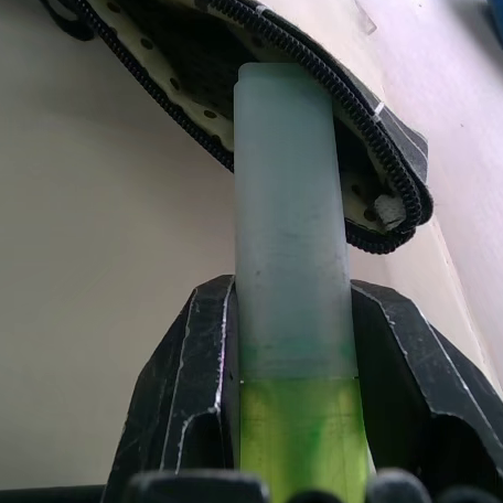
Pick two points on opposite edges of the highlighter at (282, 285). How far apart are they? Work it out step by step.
True size ≈ 2.3 cm
Edge pixels: (236, 287), (350, 284)
Size in pixels = √((350 − 236)² + (287 − 284)²) = 114 px
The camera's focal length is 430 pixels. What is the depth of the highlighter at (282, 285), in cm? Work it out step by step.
Depth = focal length × true size ÷ size in pixels = 430 × 2.3 ÷ 114 = 8.7 cm
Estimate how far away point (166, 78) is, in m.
0.12
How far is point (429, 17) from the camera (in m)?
0.33
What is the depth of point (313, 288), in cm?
8.5
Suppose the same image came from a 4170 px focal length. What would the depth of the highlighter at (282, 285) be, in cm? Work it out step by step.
Depth = focal length × true size ÷ size in pixels = 4170 × 2.3 ÷ 114 = 84.1 cm
